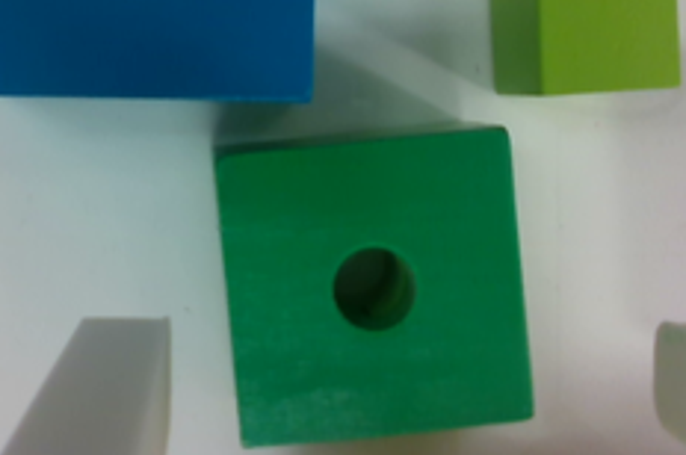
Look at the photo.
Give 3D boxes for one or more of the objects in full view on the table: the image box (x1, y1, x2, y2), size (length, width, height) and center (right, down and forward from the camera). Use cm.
green block with hole: [216, 127, 532, 446], [6.1, 5.9, 2.9], [0.3, 0.9, 20.4] cm

